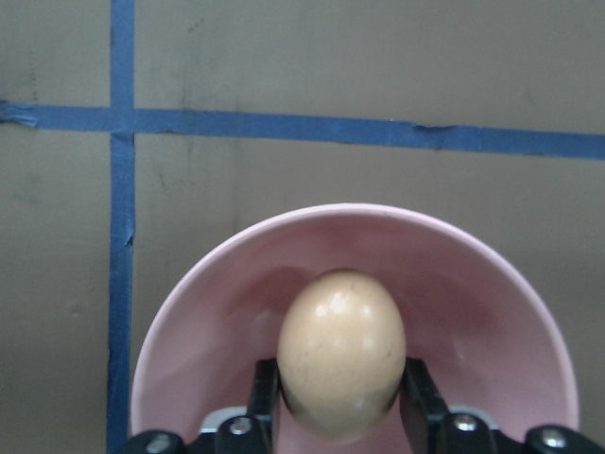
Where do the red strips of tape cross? The tape is blue; it crosses at the upper left.
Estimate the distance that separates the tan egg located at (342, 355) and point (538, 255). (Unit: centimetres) Around 9.8 cm.
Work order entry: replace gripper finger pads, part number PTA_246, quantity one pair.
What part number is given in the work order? PTA_246
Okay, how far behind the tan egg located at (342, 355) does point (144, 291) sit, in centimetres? 5.4 cm, approximately.
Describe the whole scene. A tan egg is held between two black gripper fingers, with a pink bowl beneath it. The bowl sits on a dull grey-brown surface. Strips of blue tape cross on the surface toward the upper left.
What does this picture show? A black gripper holds a tan egg over a pink bowl on a surface marked with blue tape.
